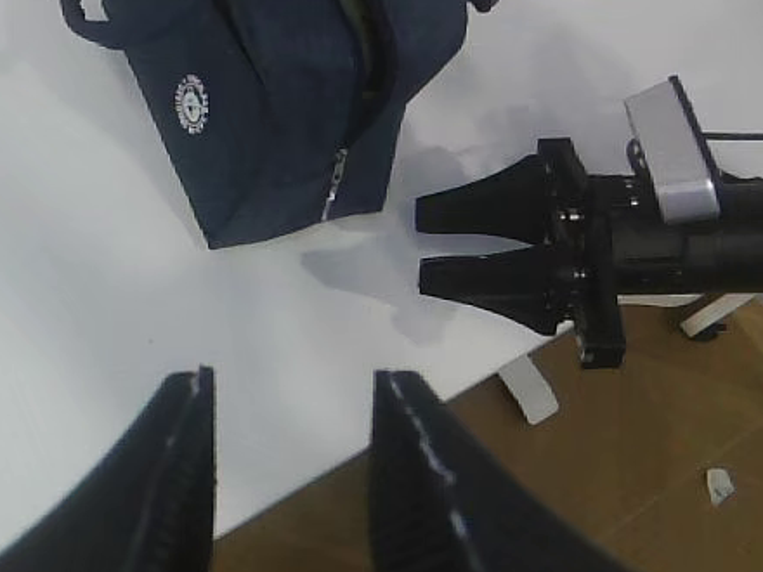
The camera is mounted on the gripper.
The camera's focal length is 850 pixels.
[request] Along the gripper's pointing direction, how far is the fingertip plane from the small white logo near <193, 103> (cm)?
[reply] 37.7 cm
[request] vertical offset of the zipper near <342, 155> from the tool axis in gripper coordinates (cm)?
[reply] 5.8 cm down
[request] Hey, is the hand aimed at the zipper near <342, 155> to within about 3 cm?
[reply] No
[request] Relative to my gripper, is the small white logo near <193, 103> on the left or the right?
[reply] Left
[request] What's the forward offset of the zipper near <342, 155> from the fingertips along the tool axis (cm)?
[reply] 32.7 cm
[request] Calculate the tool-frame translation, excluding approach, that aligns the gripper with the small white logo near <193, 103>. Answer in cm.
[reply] 5.4 cm to the left / 4.2 cm down
